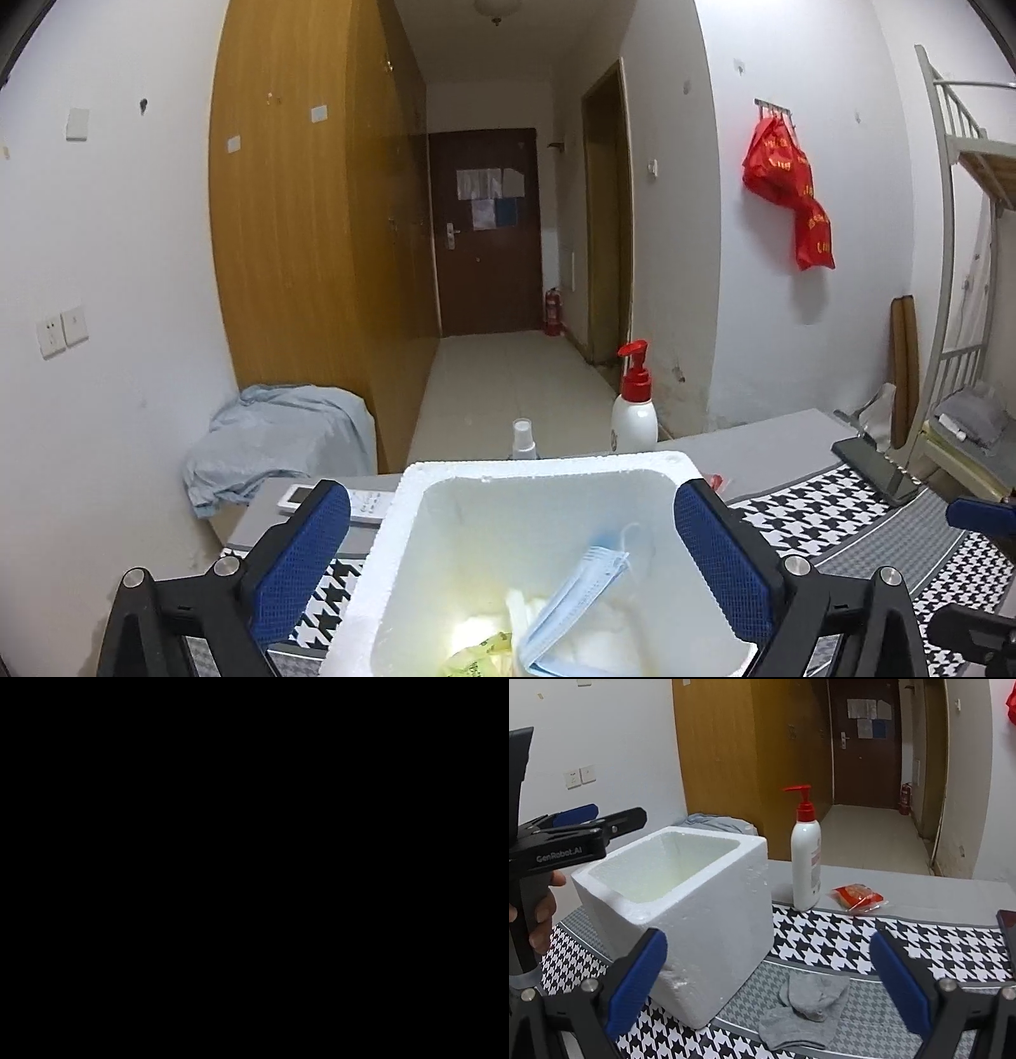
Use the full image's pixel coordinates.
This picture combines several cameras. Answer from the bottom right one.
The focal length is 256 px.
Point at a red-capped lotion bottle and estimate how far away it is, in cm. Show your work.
Location: (805, 859)
Opposite edges: (790, 849), (821, 847)
Span in pixels = √((821 − 790)² + (849 − 847)²) = 31 px
True span ≈ 4.9 cm
Distance from the camera = focal length × true span ÷ span in pixels = 256 × 4.9 ÷ 31 = 40.5 cm
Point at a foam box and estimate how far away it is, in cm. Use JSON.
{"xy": [705, 908], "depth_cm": 21.0}
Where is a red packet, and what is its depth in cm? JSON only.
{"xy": [857, 896], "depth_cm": 40.0}
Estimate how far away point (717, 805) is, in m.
1.638
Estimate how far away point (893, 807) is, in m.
3.476
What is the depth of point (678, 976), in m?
0.190
